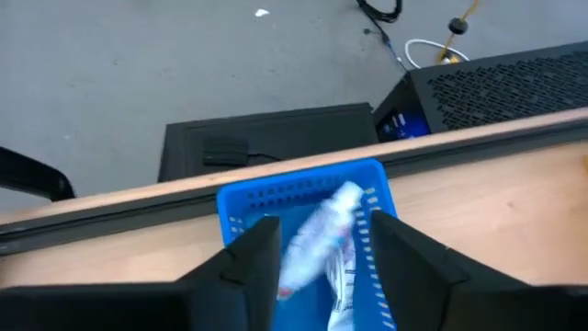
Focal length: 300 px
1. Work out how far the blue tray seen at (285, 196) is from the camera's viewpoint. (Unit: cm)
22.1 cm.
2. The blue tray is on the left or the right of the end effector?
Left.
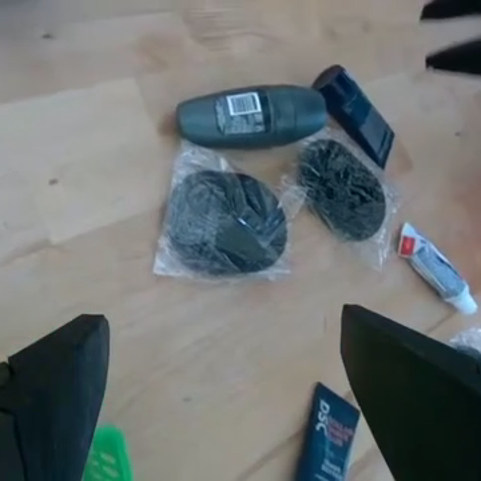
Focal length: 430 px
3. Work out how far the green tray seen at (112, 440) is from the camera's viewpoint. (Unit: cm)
20.1 cm.
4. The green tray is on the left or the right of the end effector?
Left.
